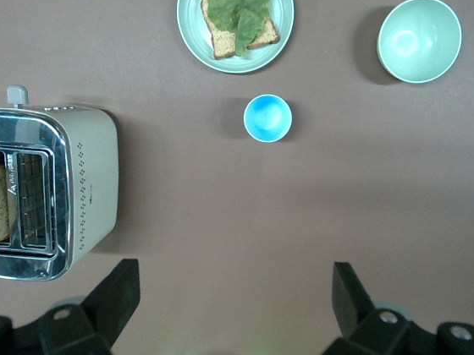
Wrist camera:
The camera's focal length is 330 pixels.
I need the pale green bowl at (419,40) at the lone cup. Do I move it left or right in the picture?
left
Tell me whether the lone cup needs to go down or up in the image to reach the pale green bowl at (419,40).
up
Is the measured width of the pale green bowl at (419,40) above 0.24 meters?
nope
